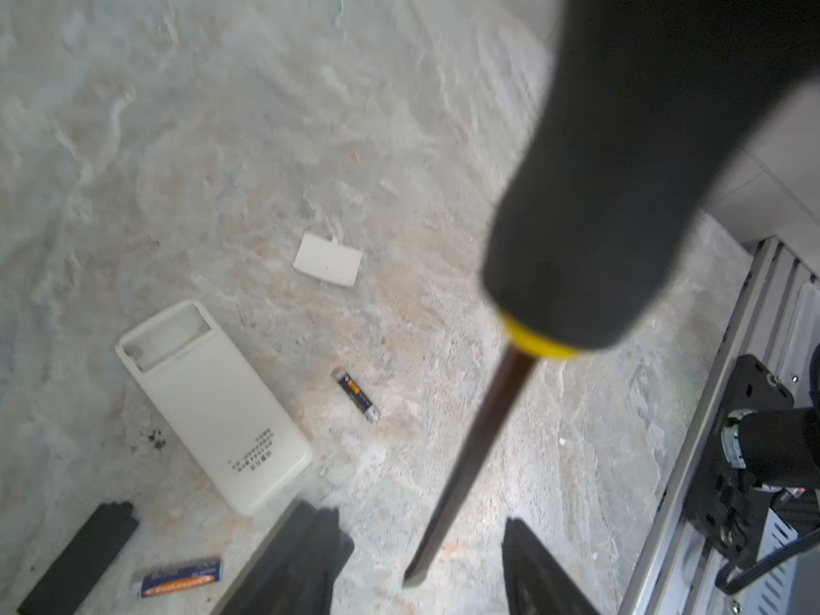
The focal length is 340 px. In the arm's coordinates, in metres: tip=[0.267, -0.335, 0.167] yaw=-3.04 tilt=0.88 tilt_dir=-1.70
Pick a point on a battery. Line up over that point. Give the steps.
Battery: at (339, 374)
Going straight down, the gripper lands at: (353, 496)
Gap right in the picture ≈ -0.016 m
Gap up in the picture ≈ 0.078 m
Picture right, in the arm's axes = (cos(yaw), sin(yaw)) = (cos(-3.04), sin(-3.04)) = (-0.995, -0.101)
Picture up, in the arm's axes = (-sin(yaw), cos(yaw)) = (0.101, -0.995)
Move = gap right × picture right + gap up × picture up = -0.016 × (-0.995, -0.101) + 0.078 × (0.101, -0.995) = (0.024, -0.076) m
Goal = tip + move = (0.267, -0.335) + (0.024, -0.076) = (0.291, -0.411) m
Length of the move = √(0.024² + (-0.076)²) = 0.080 m
Already lined up (within 0.02 m)? 0.080 ≥ 0.02, so no
